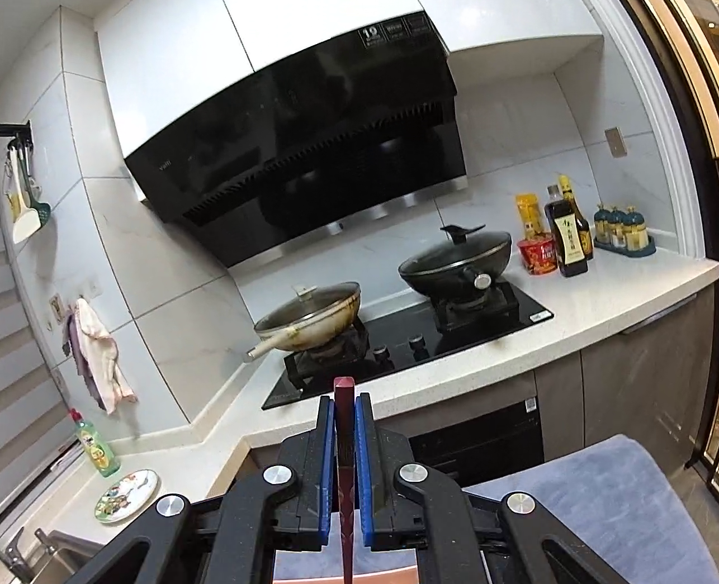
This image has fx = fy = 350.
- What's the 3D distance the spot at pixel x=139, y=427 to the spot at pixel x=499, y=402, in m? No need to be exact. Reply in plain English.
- The real-world distance between the spot at pixel x=139, y=427 and the spot at pixel x=499, y=402 is approximately 0.95 metres.
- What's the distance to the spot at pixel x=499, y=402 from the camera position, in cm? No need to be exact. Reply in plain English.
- Seen from the camera, the spot at pixel x=499, y=402 lies at a depth of 68 centimetres.
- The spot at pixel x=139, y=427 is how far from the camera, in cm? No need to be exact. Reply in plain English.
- The range from the camera to the spot at pixel x=139, y=427 is 79 centimetres.
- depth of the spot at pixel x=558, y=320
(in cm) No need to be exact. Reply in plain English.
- The distance from the camera to the spot at pixel x=558, y=320 is 70 centimetres.
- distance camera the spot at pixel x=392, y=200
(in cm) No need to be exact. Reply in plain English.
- The camera sees the spot at pixel x=392, y=200 at a depth of 110 centimetres.
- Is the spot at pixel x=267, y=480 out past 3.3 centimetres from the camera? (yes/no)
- Yes
